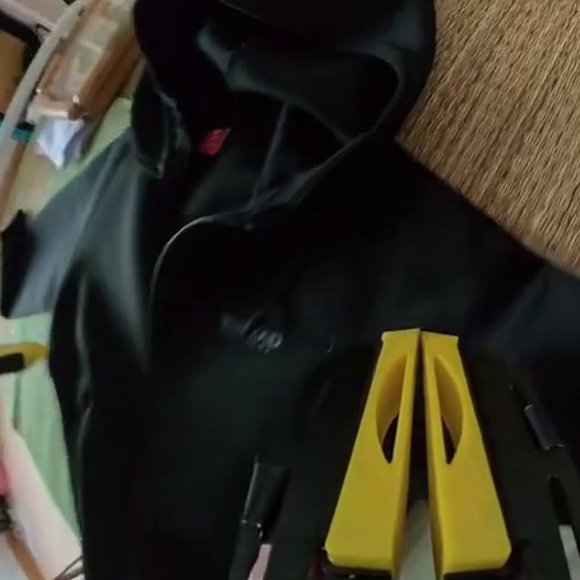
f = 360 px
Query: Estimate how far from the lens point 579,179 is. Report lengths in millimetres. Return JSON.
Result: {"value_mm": 182}
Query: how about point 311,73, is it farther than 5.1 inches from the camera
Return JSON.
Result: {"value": true}
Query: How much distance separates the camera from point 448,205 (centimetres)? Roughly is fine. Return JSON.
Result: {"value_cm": 23}
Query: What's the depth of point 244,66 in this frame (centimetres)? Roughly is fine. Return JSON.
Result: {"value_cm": 27}
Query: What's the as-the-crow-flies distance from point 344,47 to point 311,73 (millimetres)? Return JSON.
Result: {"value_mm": 40}
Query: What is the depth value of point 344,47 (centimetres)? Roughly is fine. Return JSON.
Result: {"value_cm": 26}
